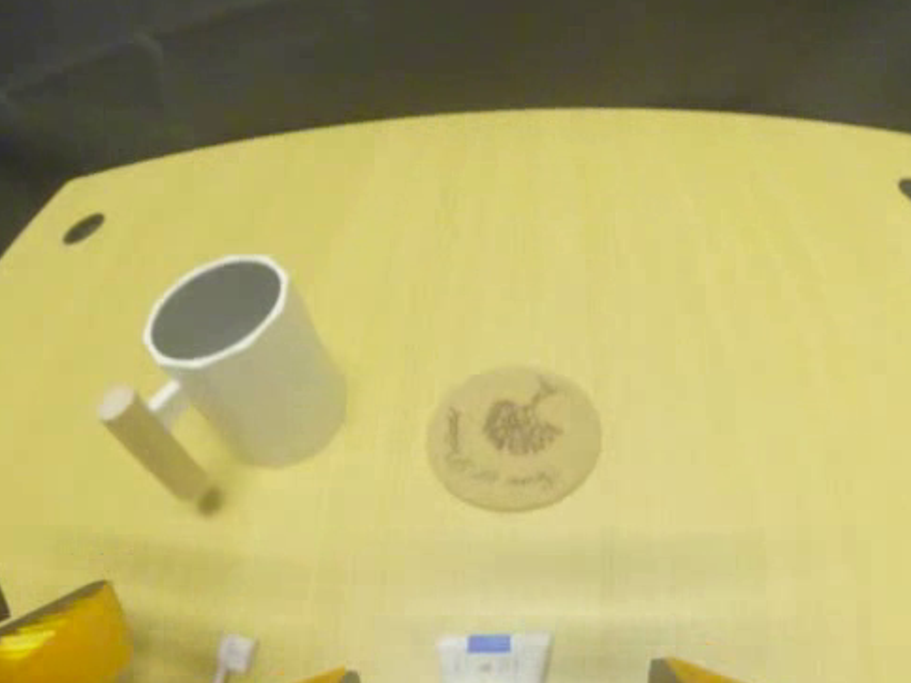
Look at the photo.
Q1. Grasp planning: width of the coaster at [516, 439]? Measure in cm. Answer in a sentence.
A1. The breadth of the coaster at [516, 439] is about 9.4 centimeters.

Q2. Need depth of the coaster at [516, 439] from the camera. Measure in cm. Answer in a sentence.
A2. Looking through the camera, the coaster at [516, 439] is about 32.4 centimeters away.

Q3. How far from the coaster at [516, 439] is the white toothbrush at [232, 640]? Measure in cm. Answer in a sentence.
A3. The direct distance between the white toothbrush at [232, 640] and the coaster at [516, 439] works out to 19.5 centimeters.

Q4. How far is the cup at [206, 330] located from the toothpaste at [490, 659]? Measure in cm. Answer in a sentence.
A4. In the real scene, the cup at [206, 330] and the toothpaste at [490, 659] are separated by 23.8 centimeters, point to point.

